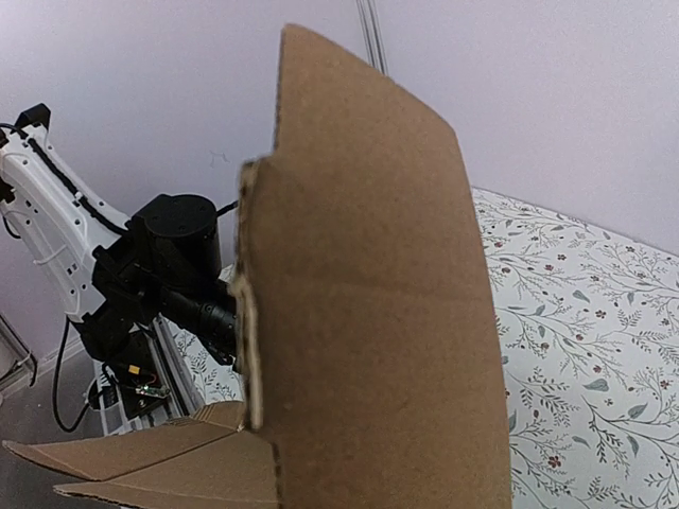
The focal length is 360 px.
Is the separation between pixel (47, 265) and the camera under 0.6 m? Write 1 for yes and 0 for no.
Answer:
1
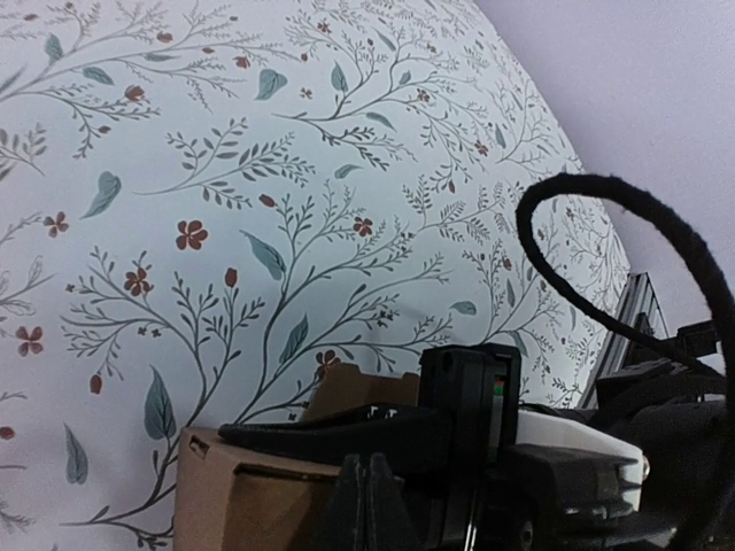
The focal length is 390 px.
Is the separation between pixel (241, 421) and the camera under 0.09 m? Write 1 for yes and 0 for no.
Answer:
0
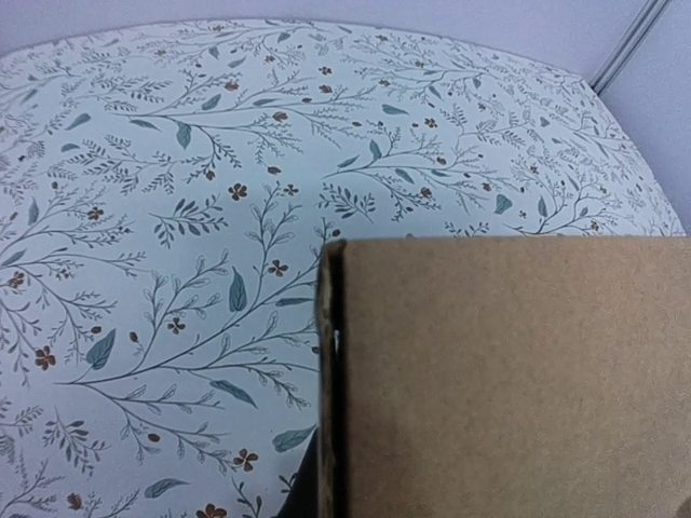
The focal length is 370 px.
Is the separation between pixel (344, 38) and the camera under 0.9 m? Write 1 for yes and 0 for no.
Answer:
1
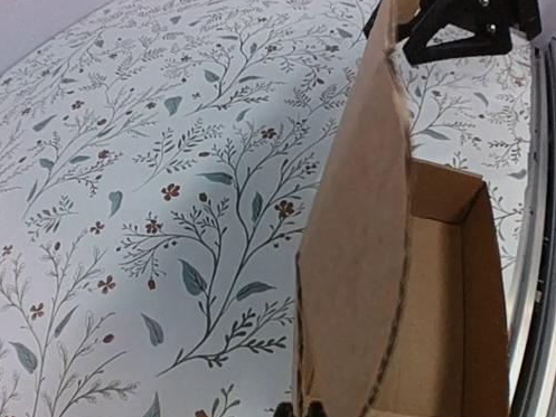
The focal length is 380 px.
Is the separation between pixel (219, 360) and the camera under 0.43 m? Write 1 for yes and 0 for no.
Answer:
1
